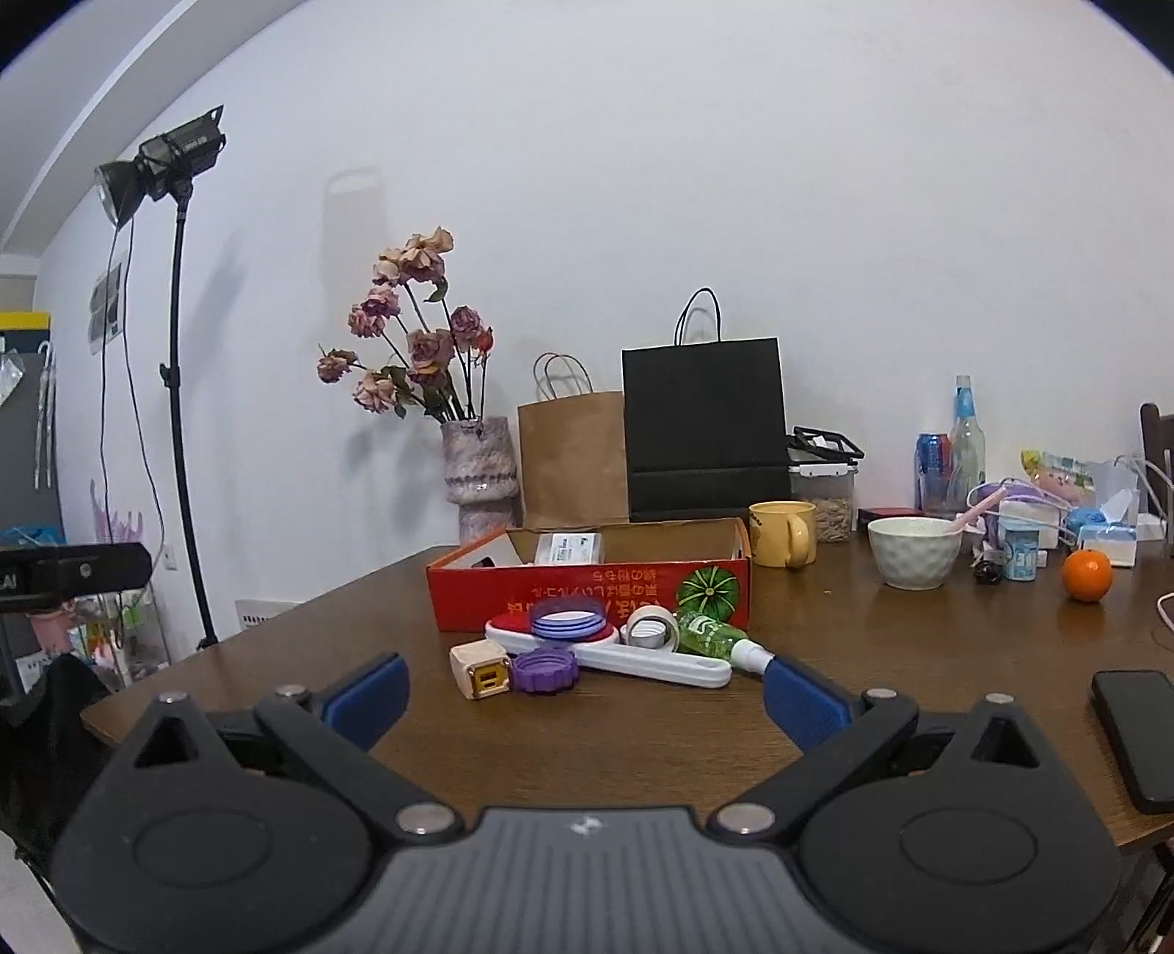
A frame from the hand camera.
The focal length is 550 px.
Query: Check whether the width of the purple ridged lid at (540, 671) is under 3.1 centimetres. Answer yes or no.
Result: No.
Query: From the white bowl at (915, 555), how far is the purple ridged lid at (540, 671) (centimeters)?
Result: Roughly 42.0 centimetres.
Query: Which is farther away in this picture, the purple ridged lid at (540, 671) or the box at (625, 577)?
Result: The box.
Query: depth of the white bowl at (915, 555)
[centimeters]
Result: Roughly 52.4 centimetres.
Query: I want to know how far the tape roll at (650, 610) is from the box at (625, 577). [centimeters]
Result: Roughly 6.2 centimetres.
